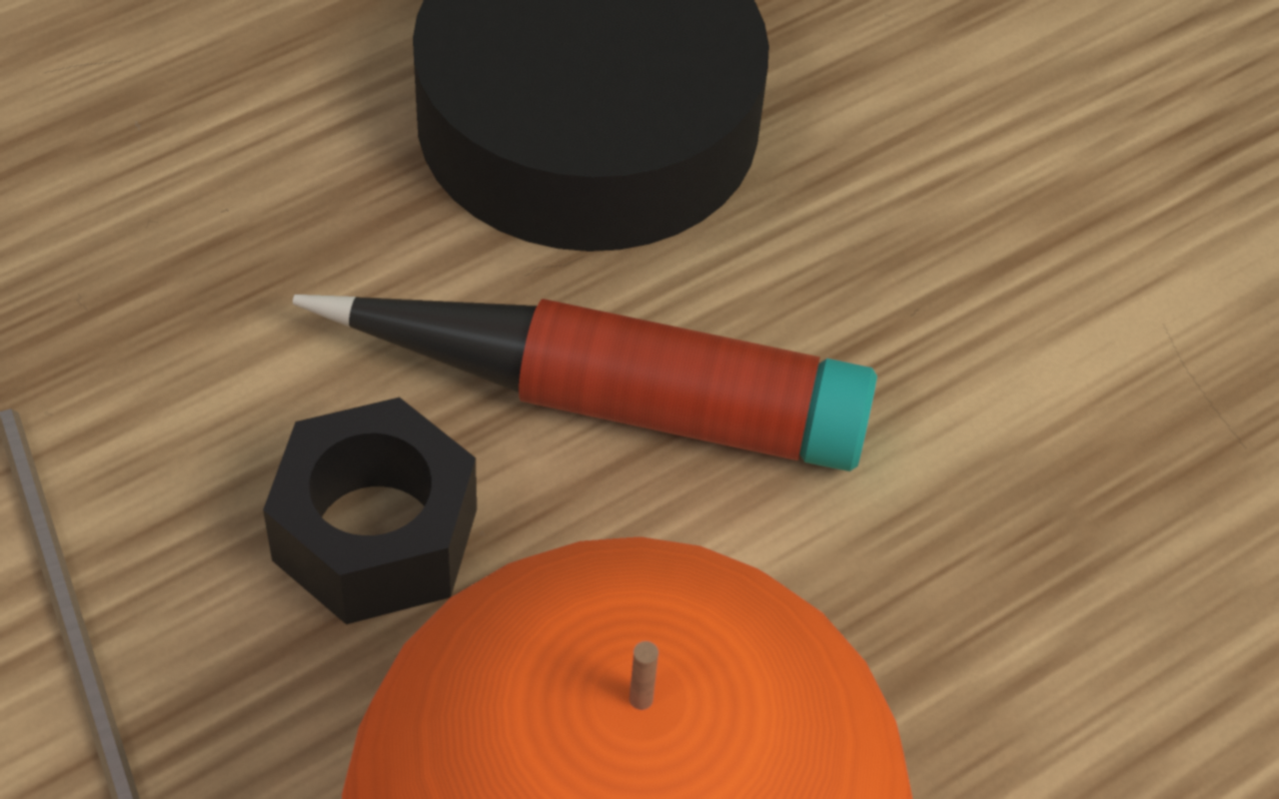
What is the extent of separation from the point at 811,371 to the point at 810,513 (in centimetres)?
2.1

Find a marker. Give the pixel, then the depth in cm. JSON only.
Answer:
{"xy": [635, 372], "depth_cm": 30.7}

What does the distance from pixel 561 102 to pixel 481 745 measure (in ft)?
0.44

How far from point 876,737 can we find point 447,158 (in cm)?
13.5

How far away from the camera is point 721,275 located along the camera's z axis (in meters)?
0.34

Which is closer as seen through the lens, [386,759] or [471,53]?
[386,759]

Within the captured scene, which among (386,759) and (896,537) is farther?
(896,537)

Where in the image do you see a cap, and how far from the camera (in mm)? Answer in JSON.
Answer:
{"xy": [590, 113], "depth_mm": 330}

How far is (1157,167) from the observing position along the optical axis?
35.3 cm

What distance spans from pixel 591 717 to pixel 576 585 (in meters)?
0.02

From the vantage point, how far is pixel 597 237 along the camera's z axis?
0.33 metres

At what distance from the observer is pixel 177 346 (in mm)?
323

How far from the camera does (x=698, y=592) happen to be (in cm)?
23.7

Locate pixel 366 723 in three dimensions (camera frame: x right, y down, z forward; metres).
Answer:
(-0.030, 0.036, 0.242)

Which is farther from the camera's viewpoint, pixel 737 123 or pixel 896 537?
pixel 737 123

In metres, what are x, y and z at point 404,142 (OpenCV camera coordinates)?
(-0.038, -0.041, 0.348)

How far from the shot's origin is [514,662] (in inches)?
9.05

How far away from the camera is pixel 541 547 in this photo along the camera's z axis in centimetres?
30.6

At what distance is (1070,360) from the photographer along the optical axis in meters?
0.33
